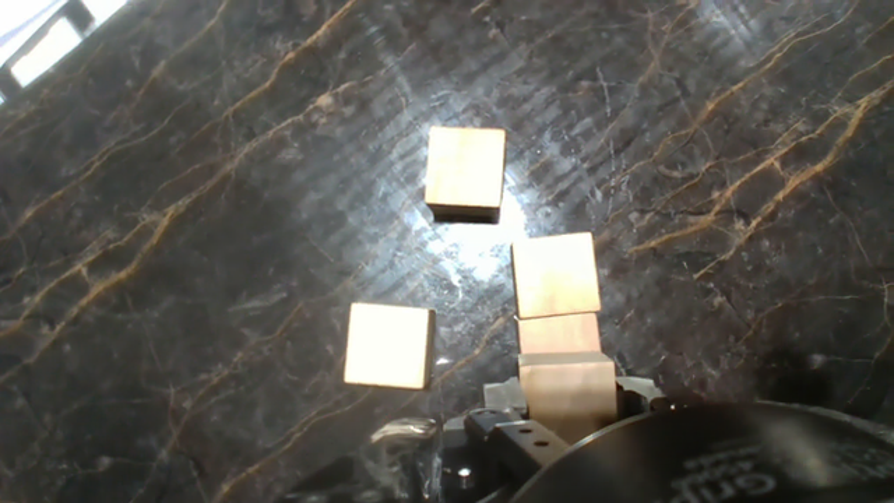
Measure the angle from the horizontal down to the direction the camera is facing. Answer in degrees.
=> 84 deg
